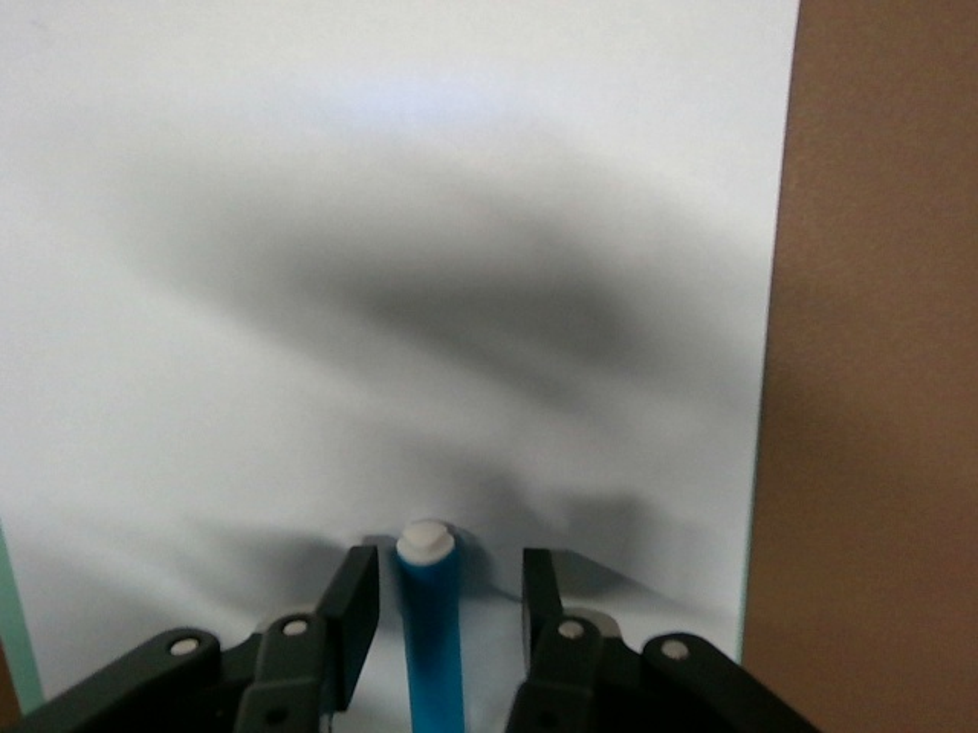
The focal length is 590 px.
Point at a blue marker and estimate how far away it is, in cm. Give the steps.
Pixel: (425, 545)
Edge pixels: (406, 627), (459, 626)
Span in the image = sqrt((459 - 406)**2 + (627 - 626)**2) = 53 px
Physical span ~ 1.4 cm
Depth = focal length * physical span / span in the image = 590 * 1.4 / 53 = 15.6 cm
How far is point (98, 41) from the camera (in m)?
0.136
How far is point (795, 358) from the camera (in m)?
0.147
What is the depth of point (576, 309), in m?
0.146
